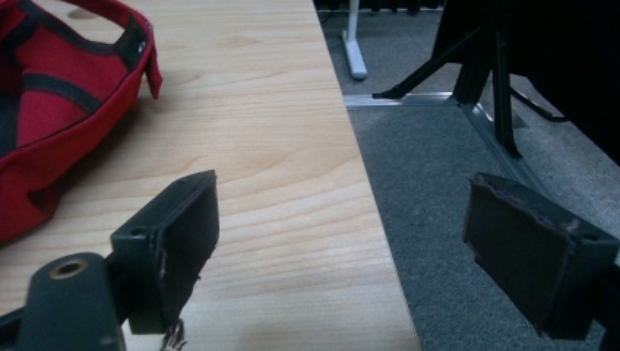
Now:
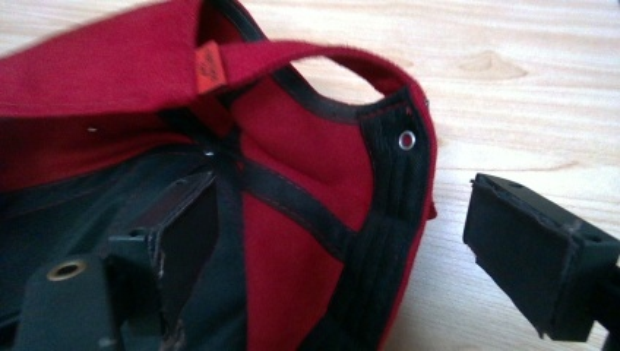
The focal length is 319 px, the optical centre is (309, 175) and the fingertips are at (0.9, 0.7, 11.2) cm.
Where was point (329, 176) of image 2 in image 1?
[102, 89]
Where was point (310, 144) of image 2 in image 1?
[84, 68]
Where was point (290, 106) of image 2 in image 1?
[61, 45]
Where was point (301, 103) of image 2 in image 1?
[73, 43]
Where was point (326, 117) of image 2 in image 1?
[93, 51]
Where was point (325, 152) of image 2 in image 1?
[97, 74]
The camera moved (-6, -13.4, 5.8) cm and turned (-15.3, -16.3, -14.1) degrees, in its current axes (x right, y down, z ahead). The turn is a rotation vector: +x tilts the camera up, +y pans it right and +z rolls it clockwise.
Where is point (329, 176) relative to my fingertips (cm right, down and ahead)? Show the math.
Same point in image 1: (102, 89)
Lens distortion: small
With the camera's turn undone = (102, 89) rotated by (15.3, 16.3, 14.1) degrees = (232, -33)
Disparity in y = -33 − 176 = -209 px
Pixels from centre = -33 − 175 = -208 px
Depth = (focal length × move down − pixels from centre × move ahead) / disparity = (319 × (-13.4) − (-208) × 5.8) / (-209) = (-4274.6 − (-1206.4)) / (-209) = -3068.2 / (-209) = 14.7 cm
Right of the camera = (x − centre x) × depth / focal length = (329 − 309) × 14.7 / 319 = 0.9 cm
Down from the camera = (y − centre y) × depth / focal length = (176 − 175) × 14.7 / 319 = 0.0 cm
From the fingertips = (right, down, depth) − fingertips = (0.9, 0.0, 14.7) − (0.9, 0.7, 11.2) = (0.0, -0.7, 3.5) cm
Is that point where the fingertips would close? no
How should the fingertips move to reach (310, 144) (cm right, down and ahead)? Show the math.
Same point in image 1: (84, 68)
Lens distortion: small
With the camera's turn undone = (84, 68) rotated by (15.3, 16.3, 14.1) degrees = (219, -59)
Disparity in y = -59 − 144 = -203 px
Pixels from centre = -59 − 175 = -234 px
Depth = (focal length × move down − pixels from centre × move ahead) / disparity = (319 × (-13.4) − (-234) × 5.8) / (-203) = (-4274.6 − (-1357.2)) / (-203) = -2917.4 / (-203) = 14.4 cm
Right of the camera = (x − centre x) × depth / focal length = (310 − 309) × 14.4 / 319 = 0.0 cm
Down from the camera = (y − centre y) × depth / focal length = (144 − 175) × 14.4 / 319 = -1.4 cm
From the fingertips = (right, down, depth) − fingertips = (0.0, -1.4, 14.4) − (0.9, 0.7, 11.2) = (-0.9, -2.1, 3.2) cm
Is that point where the fingertips would close? no
